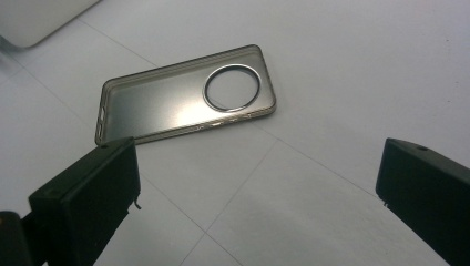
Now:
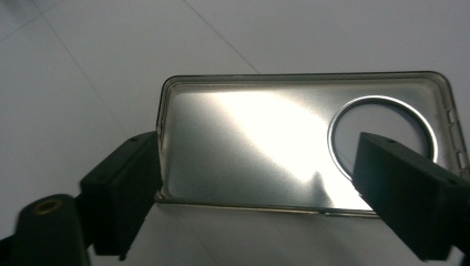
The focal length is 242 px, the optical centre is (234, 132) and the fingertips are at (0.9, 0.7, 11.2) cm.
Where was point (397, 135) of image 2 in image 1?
[245, 85]
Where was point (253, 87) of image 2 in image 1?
[157, 76]
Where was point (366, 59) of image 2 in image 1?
[222, 48]
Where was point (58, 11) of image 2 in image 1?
[34, 63]
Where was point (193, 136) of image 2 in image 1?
[124, 111]
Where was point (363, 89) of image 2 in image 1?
[220, 63]
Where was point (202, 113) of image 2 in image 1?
[128, 97]
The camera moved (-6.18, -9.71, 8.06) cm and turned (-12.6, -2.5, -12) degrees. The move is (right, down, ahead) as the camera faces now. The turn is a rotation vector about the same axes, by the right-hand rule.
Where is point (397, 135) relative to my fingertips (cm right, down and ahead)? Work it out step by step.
In image 1: (245, 85)
Lens distortion: small
Corrected for the turn = (245, 85) rotated by (12.6, 2.5, 12) degrees = (273, 31)
Shift in x = 273 - 397 = -124 px
Pixels from centre = 273 - 234 = 39 px
Depth = (focal length · move right - pixels from centre · move ahead) / shift = (242 · (-6.18) - 39 · 8.06) / (-124) = (-1495.56 - 314.34) / (-124) = -1809.9 / (-124) = 14.6 cm
Right of the camera = (x - centre x) · depth / focal length = (397 - 234) · 14.6 / 242 = 9.8 cm
Down from the camera = (y - centre y) · depth / focal length = (135 - 132) · 14.6 / 242 = 0.2 cm
Offset = (right, down, depth) - fingertips = (9.8, 0.2, 14.6) - (0.9, 0.7, 11.2) = (8.9, -0.5, 3.4) cm
Would closing now pinch that exact spot? no
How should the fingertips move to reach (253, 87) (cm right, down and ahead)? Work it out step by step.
In image 1: (157, 76)
Lens distortion: small
Corrected for the turn = (157, 76) rotated by (12.6, 2.5, 12) degrees = (182, 2)
Shift in y = 2 - 87 = -85 px
Pixels from centre = 2 - 132 = -130 px
Depth = (focal length · move down - pixels from centre · move ahead) / shift = (242 · (-9.71) - (-130) · 8.06) / (-85) = (-2349.82 - (-1047.8)) / (-85) = -1302.02 / (-85) = 15.3 cm
Right of the camera = (x - centre x) · depth / focal length = (253 - 234) · 15.3 / 242 = 1.2 cm
Down from the camera = (y - centre y) · depth / focal length = (87 - 132) · 15.3 / 242 = -2.8 cm
Offset = (right, down, depth) - fingertips = (1.2, -2.8, 15.3) - (0.9, 0.7, 11.2) = (0.3, -3.5, 4.1) cm
Would closing now pinch that exact spot? no
